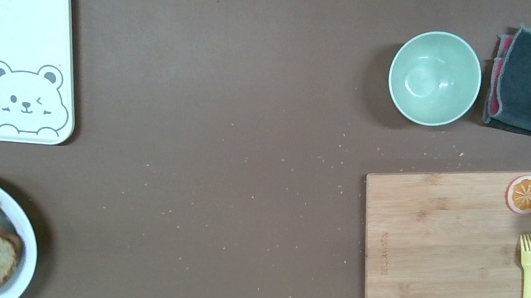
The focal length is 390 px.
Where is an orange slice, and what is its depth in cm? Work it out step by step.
Pixel: (525, 192)
Opposite edges: (525, 176), (525, 213)
Size in the image = 213 - 176 = 37 px
Real size ≈ 5.6 cm
Depth = focal length × real size / size in the image = 390 × 5.6 / 37 = 59.0 cm
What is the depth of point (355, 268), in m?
0.602
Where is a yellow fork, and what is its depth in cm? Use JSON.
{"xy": [527, 244], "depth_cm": 57.7}
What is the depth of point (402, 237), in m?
0.580
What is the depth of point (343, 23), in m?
0.542
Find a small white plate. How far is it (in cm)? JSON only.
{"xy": [11, 216], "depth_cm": 56.2}
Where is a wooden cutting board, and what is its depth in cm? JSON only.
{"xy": [443, 231], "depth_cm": 57.9}
